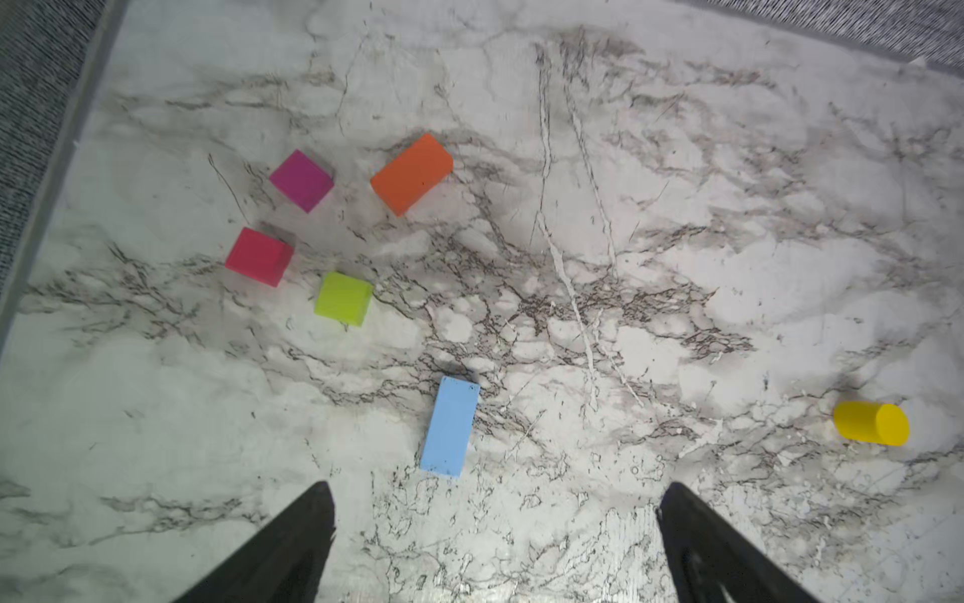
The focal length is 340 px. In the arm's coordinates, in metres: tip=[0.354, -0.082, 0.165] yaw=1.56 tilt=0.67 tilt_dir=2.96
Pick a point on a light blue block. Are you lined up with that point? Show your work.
Light blue block: pixel (450, 428)
Where the gripper would land if lowered straight down: (464, 430)
Offset right in the picture ≈ -0.010 m
Offset up in the picture ≈ 0.002 m
Picture right, in the arm's axes = (cos(yaw), sin(yaw)) = (cos(1.56), sin(1.56)) = (0.011, 1.000)
Picture up, in the arm's axes = (-sin(yaw), cos(yaw)) = (-1.000, 0.011)
Move = offset right × picture right + offset up × picture up = -0.010 × (0.011, 1.000) + 0.002 × (-1.000, 0.011) = (-0.002, -0.010) m
Goal = tip + move = (0.354, -0.082) + (-0.002, -0.010) = (0.352, -0.092) m
Distance to move = √((-0.002)² + (-0.010)²) = 0.010 m
Lined up (within 0.02 m)? 0.010 < 0.02, so yes
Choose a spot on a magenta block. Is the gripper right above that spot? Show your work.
Magenta block: pixel (299, 179)
Where the gripper would land if lowered straight down: (464, 430)
Offset right in the picture ≈ -0.124 m
Offset up in the picture ≈ 0.169 m
Picture right, in the arm's axes = (cos(yaw), sin(yaw)) = (cos(1.56), sin(1.56)) = (0.011, 1.000)
Picture up, in the arm's axes = (-sin(yaw), cos(yaw)) = (-1.000, 0.011)
Move = offset right × picture right + offset up × picture up = -0.124 × (0.011, 1.000) + 0.169 × (-1.000, 0.011) = (-0.170, -0.122) m
Goal = tip + move = (0.354, -0.082) + (-0.170, -0.122) = (0.184, -0.204) m
Distance to move = √((-0.170)² + (-0.122)²) = 0.209 m
Lined up (within 0.02 m)? 0.209 ≥ 0.02, so no
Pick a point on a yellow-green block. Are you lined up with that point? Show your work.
Yellow-green block: pixel (346, 294)
Where the gripper would land if lowered straight down: (464, 430)
Offset right in the picture ≈ -0.085 m
Offset up in the picture ≈ 0.088 m
Picture right, in the arm's axes = (cos(yaw), sin(yaw)) = (cos(1.56), sin(1.56)) = (0.011, 1.000)
Picture up, in the arm's axes = (-sin(yaw), cos(yaw)) = (-1.000, 0.011)
Move = offset right × picture right + offset up × picture up = -0.085 × (0.011, 1.000) + 0.088 × (-1.000, 0.011) = (-0.089, -0.084) m
Goal = tip + move = (0.354, -0.082) + (-0.089, -0.084) = (0.265, -0.166) m
Distance to move = √((-0.089)² + (-0.084)²) = 0.122 m
Lined up (within 0.02 m)? 0.122 ≥ 0.02, so no
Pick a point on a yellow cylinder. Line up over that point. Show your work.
Yellow cylinder: pixel (868, 421)
Where the gripper would land if lowered straight down: (464, 430)
Offset right in the picture ≈ 0.317 m
Offset up in the picture ≈ 0.000 m
Picture right, in the arm's axes = (cos(yaw), sin(yaw)) = (cos(1.56), sin(1.56)) = (0.011, 1.000)
Picture up, in the arm's axes = (-sin(yaw), cos(yaw)) = (-1.000, 0.011)
Move = offset right × picture right + offset up × picture up = 0.317 × (0.011, 1.000) + 0.000 × (-1.000, 0.011) = (0.003, 0.317) m
Goal = tip + move = (0.354, -0.082) + (0.003, 0.317) = (0.357, 0.235) m
Distance to move = √(0.003² + 0.317²) = 0.317 m
Lined up already (within 0.02 m)? 0.317 ≥ 0.02, so no
